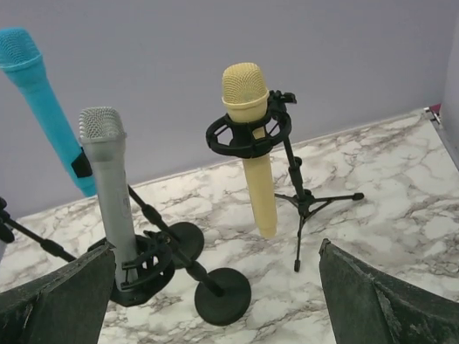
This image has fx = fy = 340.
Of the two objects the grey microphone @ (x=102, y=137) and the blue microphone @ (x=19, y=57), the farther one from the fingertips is the blue microphone.
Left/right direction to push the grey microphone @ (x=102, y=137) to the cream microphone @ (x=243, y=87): right.
